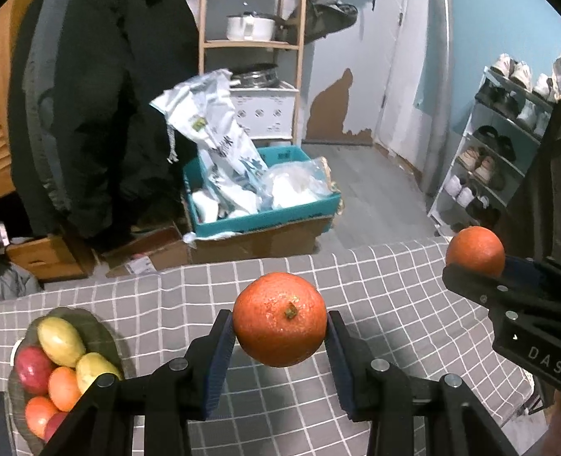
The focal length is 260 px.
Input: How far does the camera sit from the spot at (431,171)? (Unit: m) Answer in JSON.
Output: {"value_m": 1.349}
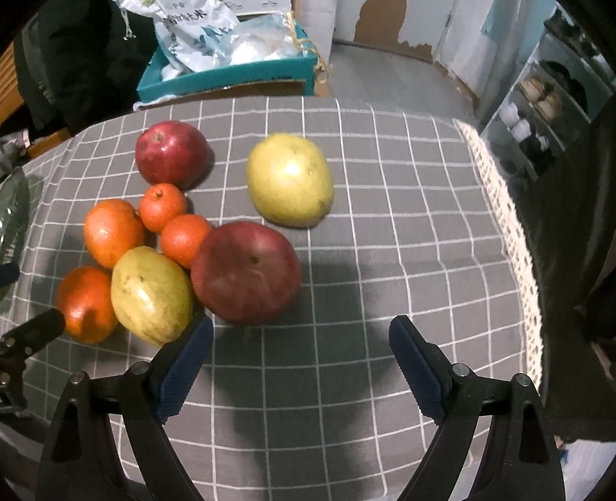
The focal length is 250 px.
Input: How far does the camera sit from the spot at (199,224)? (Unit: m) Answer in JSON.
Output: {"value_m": 0.175}
